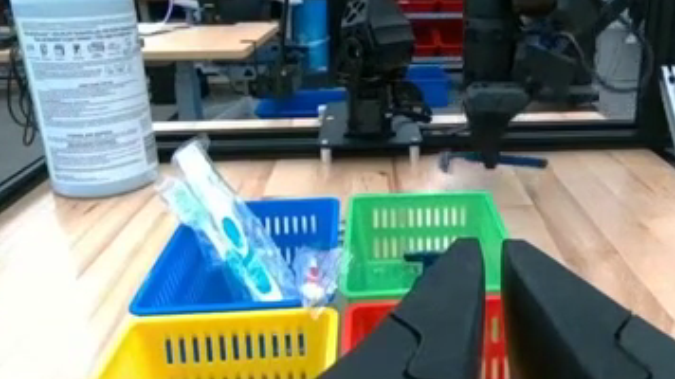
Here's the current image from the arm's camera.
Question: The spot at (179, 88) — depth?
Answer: That's 249.4 cm.

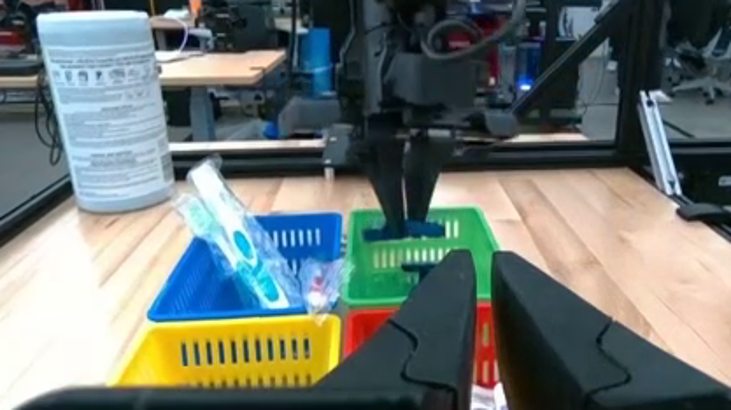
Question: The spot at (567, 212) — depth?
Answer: That's 61.5 cm.

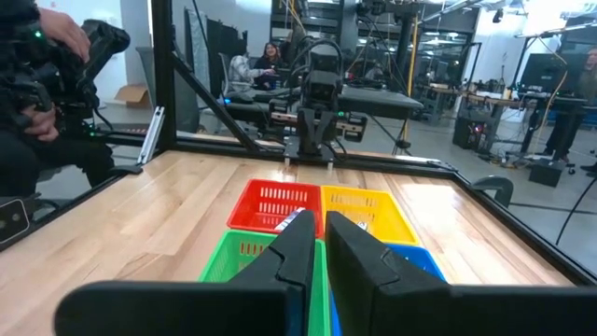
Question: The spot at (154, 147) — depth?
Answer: That's 69.8 cm.

